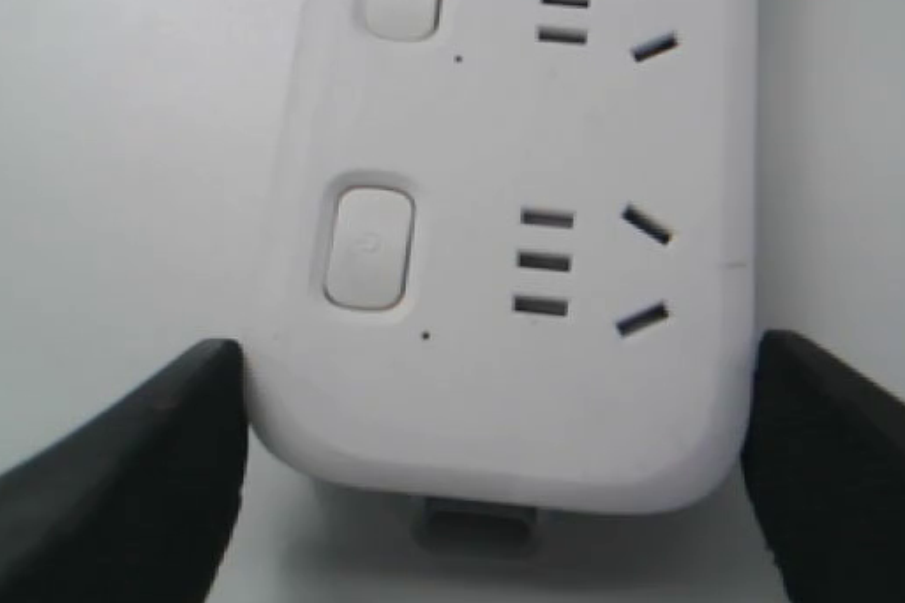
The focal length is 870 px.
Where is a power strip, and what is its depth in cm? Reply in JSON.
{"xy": [510, 267], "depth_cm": 10.6}
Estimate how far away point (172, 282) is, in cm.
14.6
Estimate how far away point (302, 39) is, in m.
0.118
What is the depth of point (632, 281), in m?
0.106
